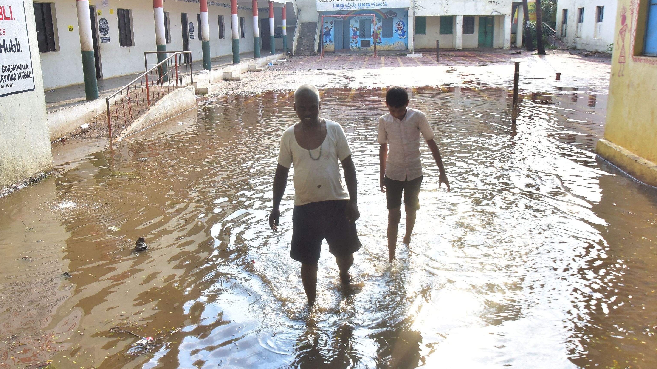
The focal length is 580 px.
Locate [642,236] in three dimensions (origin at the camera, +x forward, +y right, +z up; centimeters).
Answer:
(566, 301, -51)

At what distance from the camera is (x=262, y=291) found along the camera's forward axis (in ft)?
15.2

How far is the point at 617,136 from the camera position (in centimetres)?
888

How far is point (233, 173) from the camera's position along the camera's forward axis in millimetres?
8388

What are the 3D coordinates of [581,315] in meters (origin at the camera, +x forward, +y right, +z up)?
(4.14, 1.79, -0.93)

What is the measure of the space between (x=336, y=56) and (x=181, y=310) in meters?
34.4

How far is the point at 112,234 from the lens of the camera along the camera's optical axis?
5835 millimetres

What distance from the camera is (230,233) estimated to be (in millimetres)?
5902

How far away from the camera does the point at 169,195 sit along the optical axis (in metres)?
7.26

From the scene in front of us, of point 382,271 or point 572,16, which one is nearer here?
point 382,271

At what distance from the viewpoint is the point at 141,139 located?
11264 mm

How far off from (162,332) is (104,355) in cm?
44

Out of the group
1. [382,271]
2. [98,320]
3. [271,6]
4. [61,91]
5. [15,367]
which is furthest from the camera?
[271,6]

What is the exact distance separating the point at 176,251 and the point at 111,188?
269cm

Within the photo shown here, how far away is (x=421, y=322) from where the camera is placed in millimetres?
4092

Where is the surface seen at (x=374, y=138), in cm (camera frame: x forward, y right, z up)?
(1087, 86, 86)

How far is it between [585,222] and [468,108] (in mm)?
8739

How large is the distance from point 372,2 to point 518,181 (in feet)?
106

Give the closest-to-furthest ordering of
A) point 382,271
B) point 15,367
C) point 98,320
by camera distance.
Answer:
point 15,367
point 98,320
point 382,271

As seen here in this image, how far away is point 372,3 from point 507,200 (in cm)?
3318

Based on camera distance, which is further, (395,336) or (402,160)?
(402,160)

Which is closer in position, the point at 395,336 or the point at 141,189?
the point at 395,336

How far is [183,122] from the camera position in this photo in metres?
13.5
